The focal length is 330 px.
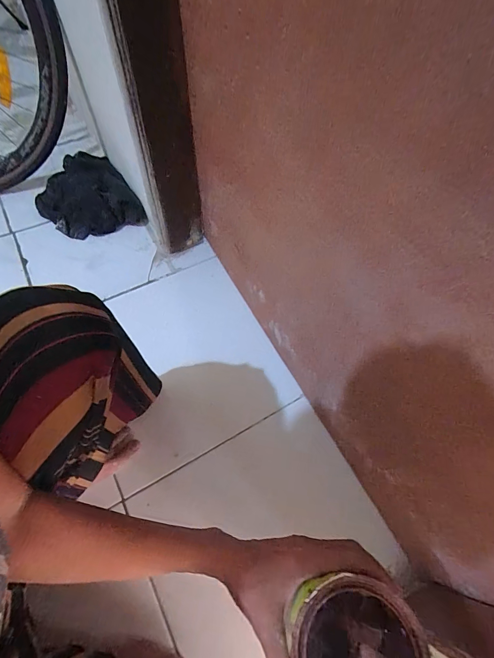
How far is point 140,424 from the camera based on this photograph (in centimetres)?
61.7

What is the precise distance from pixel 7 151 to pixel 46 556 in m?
0.958

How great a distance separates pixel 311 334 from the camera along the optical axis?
552 mm

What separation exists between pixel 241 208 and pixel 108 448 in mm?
499

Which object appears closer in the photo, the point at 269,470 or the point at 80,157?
the point at 269,470

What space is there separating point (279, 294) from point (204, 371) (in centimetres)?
22.2

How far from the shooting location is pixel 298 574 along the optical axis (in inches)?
11.69

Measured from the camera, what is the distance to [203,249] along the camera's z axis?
84.8 centimetres

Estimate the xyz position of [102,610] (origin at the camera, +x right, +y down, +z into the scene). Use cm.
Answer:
(-20.7, 40.3, 47.6)

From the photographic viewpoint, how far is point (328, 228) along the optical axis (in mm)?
397

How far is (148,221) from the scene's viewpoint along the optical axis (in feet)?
2.849

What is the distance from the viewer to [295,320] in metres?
0.582

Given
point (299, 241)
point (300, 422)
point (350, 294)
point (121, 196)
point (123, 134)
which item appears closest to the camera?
point (350, 294)

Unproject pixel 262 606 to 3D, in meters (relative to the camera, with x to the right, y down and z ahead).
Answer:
(0.013, 0.235, 0.282)

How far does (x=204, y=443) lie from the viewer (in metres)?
0.616

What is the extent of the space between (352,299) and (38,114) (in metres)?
0.873

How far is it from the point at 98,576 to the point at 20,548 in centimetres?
7.4

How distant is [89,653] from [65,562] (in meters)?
0.264

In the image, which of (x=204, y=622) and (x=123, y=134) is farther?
(x=123, y=134)

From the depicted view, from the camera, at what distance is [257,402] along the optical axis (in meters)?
0.647

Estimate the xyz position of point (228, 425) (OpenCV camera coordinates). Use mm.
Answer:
(-35, 183, 633)

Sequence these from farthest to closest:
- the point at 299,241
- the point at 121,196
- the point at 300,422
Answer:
1. the point at 121,196
2. the point at 300,422
3. the point at 299,241

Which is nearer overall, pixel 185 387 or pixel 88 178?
pixel 185 387
